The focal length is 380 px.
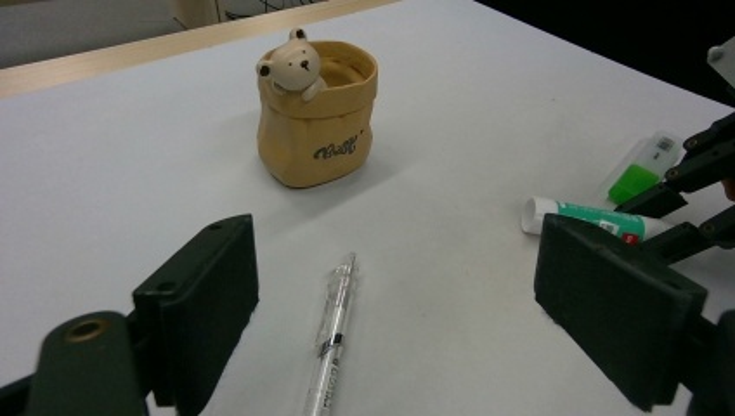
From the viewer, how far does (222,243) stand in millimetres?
80

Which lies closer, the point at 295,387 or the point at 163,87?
the point at 295,387

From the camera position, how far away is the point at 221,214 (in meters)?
0.250

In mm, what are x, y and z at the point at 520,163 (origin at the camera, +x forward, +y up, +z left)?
(317, 38, -129)

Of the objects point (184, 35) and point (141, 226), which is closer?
point (141, 226)

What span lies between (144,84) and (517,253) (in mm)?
351

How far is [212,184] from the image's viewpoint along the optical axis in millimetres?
267

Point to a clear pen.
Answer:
(335,338)

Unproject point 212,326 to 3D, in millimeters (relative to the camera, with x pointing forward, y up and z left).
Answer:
(73, -23, 30)

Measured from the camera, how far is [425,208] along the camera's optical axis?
10.67 inches

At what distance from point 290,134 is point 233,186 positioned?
63 millimetres

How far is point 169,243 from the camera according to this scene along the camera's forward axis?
9.07 inches

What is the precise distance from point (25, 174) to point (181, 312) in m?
0.284

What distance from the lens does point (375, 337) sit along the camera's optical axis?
7.99 inches

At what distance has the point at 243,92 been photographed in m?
0.351

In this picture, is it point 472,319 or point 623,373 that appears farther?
point 472,319

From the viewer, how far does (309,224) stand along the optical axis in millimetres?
251

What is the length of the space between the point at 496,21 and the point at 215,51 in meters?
0.378
